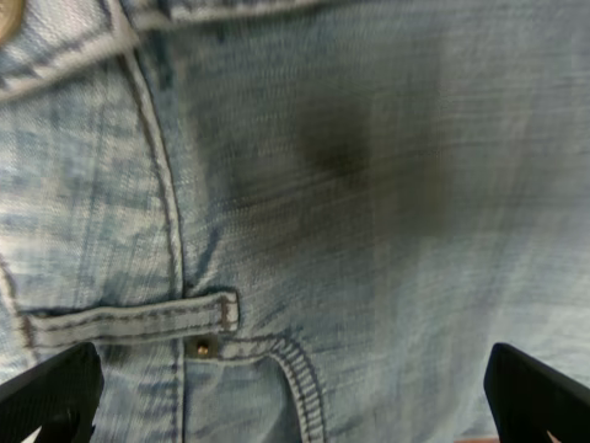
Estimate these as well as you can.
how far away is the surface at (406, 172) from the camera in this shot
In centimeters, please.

12.6 centimeters

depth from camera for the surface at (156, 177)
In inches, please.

3.9 inches

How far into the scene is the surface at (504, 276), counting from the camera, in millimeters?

169 millimeters

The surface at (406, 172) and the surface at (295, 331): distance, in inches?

2.6 inches

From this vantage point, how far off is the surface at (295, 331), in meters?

0.142 meters

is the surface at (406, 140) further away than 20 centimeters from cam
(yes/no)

no

